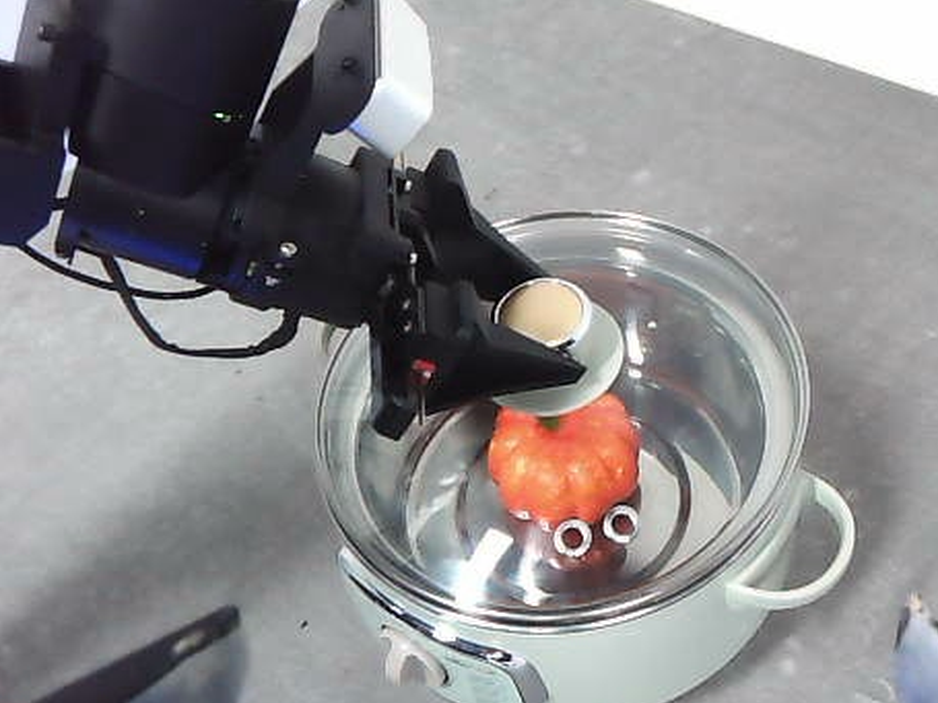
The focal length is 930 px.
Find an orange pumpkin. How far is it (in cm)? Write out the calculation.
Position in the image: (561, 466)
Endpoints: (492, 473), (639, 452)
Size in pixels = √((639 − 492)² + (473 − 452)²) = 148 px
Physical size ≈ 7.9 cm
Distance = focal length × physical size / size in pixels = 930 × 7.9 / 148 = 49.6 cm
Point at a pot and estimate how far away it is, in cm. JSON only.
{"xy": [510, 629], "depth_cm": 39.6}
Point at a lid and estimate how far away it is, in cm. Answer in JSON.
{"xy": [712, 382], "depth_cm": 51.7}
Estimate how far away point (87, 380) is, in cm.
67.9
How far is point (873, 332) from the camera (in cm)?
63.5
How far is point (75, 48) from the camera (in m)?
0.283
